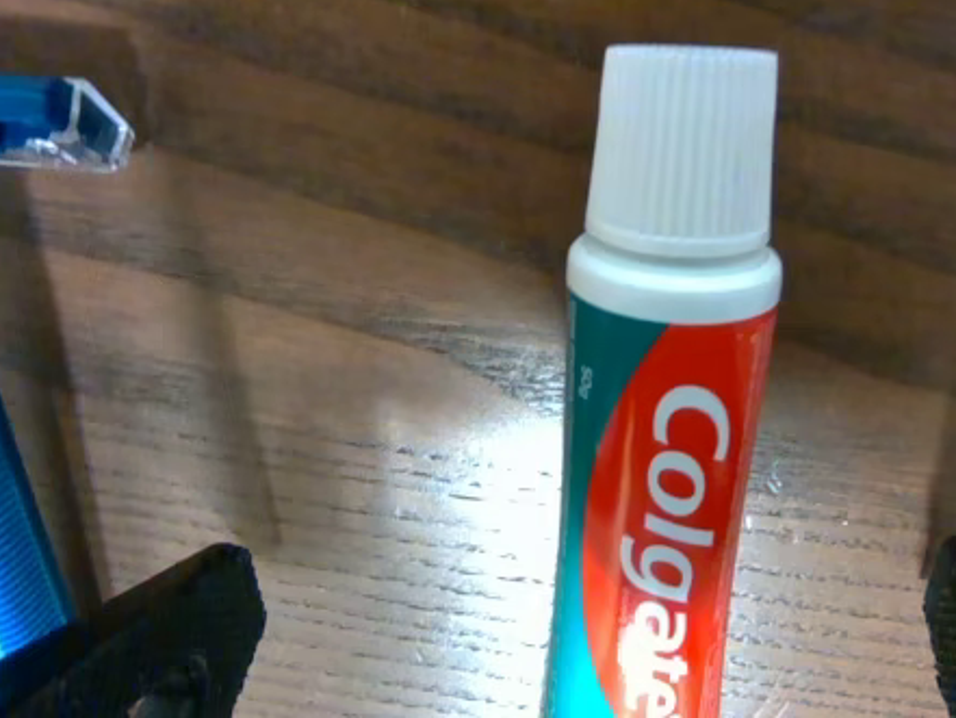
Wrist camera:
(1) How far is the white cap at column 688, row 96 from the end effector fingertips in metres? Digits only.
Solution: 0.065
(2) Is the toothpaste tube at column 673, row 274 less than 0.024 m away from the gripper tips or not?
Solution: no
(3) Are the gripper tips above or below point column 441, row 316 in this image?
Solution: below
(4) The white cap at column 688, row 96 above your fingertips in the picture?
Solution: yes
